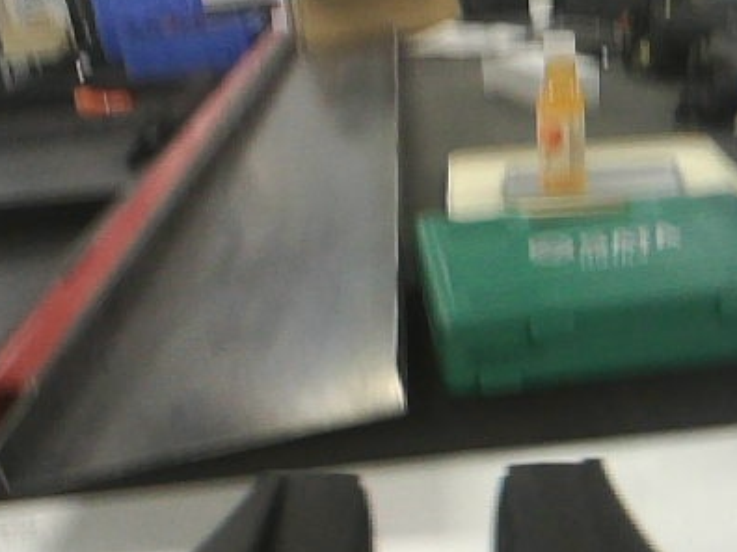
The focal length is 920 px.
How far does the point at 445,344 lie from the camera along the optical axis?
737 millimetres

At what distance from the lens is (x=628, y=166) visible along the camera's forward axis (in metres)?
1.260

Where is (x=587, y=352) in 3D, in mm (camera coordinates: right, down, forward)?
(179, 62, 740)

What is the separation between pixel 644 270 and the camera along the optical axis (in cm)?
76.9

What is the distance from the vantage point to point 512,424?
2.431 feet

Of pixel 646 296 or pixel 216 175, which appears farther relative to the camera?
pixel 216 175

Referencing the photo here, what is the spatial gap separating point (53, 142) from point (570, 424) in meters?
1.898

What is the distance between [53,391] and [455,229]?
15.50 inches

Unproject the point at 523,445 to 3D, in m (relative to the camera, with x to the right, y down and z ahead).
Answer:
(0.125, 0.137, 0.732)

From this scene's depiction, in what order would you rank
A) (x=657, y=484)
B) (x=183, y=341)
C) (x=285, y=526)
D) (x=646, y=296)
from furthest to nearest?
(x=183, y=341) → (x=646, y=296) → (x=657, y=484) → (x=285, y=526)

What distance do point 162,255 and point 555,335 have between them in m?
0.534

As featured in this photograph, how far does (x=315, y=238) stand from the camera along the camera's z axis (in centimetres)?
107.7

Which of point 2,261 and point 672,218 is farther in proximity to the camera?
point 2,261

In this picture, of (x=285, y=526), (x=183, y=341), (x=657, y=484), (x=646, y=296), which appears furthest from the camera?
(x=183, y=341)

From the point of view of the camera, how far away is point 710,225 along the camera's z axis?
2.769ft

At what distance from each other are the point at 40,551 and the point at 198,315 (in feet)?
0.927

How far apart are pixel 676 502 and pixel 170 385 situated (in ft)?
1.364

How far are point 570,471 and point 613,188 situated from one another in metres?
1.129

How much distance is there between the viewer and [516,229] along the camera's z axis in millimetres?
889

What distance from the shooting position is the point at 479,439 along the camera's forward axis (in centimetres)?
73.6

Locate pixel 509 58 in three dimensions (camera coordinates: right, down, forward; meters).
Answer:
(0.271, -0.420, 1.767)

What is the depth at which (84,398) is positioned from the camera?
31.24 inches
